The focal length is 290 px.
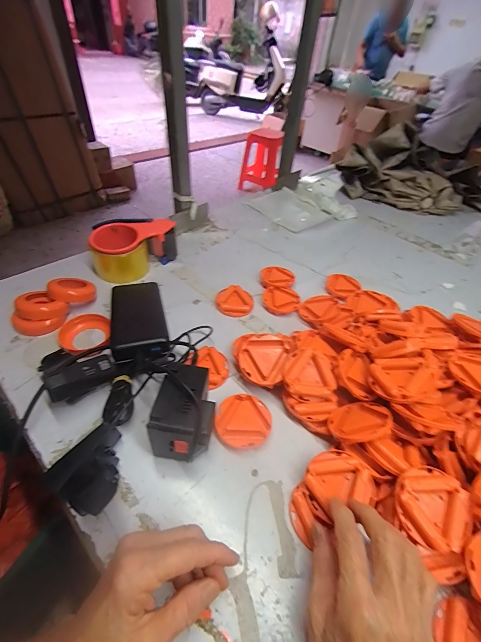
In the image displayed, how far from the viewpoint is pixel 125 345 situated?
1.158 ft

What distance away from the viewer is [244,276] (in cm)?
53.5

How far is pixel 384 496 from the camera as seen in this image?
0.923 feet

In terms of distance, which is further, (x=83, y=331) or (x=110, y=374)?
(x=83, y=331)

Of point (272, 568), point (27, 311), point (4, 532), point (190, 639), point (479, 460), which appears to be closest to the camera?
point (190, 639)

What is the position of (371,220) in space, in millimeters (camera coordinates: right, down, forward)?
(348, -267, 764)

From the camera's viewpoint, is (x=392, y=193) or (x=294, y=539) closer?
(x=294, y=539)

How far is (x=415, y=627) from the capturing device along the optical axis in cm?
18.4

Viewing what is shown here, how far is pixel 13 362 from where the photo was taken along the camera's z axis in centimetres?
37.6

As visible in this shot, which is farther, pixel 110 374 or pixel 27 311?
pixel 27 311

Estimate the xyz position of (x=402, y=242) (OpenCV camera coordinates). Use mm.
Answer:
(396, -191, 704)

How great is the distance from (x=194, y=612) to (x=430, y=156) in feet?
3.375

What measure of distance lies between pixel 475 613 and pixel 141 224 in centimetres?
61.7

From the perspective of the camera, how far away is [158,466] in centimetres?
30.0

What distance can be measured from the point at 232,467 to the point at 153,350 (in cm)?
16.7

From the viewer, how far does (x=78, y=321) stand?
1.368 feet

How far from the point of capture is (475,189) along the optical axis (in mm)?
815

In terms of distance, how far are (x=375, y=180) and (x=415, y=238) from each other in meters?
0.238

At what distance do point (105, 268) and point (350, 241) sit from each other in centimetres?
53.5

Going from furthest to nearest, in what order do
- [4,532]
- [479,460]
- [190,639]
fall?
1. [4,532]
2. [479,460]
3. [190,639]

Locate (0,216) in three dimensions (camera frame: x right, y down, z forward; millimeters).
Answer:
(-1615, -702, 1943)

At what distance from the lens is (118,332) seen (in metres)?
0.373

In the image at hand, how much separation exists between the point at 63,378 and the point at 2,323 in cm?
20.9
